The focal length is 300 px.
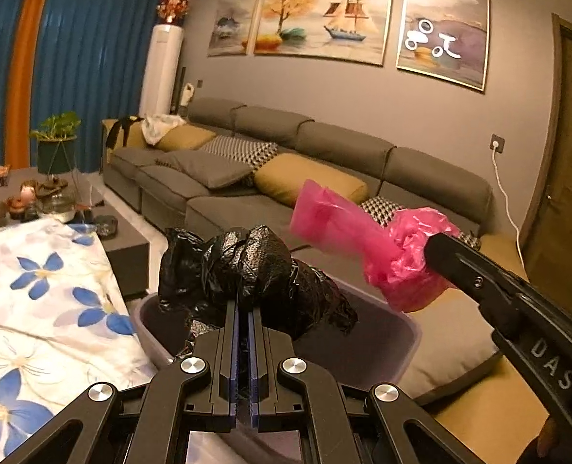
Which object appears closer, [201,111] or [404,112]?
[404,112]

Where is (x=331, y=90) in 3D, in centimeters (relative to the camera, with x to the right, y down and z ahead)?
(35.5, -100.6, 194.1)

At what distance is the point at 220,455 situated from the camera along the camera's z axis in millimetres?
180

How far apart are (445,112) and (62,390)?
1979 millimetres

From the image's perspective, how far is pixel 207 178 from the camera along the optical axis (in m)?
1.666

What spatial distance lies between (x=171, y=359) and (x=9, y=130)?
10.194 ft

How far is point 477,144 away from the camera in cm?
143.1

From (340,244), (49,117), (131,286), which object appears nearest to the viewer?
(340,244)

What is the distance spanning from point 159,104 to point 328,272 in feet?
8.785

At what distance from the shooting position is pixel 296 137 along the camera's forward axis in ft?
6.374

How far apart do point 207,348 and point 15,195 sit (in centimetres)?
143.3

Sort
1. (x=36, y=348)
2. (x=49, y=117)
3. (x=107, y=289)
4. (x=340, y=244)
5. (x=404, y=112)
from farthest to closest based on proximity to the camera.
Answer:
1. (x=49, y=117)
2. (x=404, y=112)
3. (x=107, y=289)
4. (x=36, y=348)
5. (x=340, y=244)

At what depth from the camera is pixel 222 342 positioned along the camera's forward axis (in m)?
0.089

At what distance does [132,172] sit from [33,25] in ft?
6.631

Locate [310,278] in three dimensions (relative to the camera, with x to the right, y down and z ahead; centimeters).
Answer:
(1.1, 2.1, 13.1)

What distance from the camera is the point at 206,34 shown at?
8.426 feet

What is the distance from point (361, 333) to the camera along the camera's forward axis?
1.137 ft

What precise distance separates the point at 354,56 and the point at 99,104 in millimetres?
2528

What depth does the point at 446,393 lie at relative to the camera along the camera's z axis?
414mm

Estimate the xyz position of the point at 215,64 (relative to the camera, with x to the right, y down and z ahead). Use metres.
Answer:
(-0.651, -1.701, 2.579)

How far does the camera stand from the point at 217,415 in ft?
0.205

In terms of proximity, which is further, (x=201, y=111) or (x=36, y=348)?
(x=201, y=111)
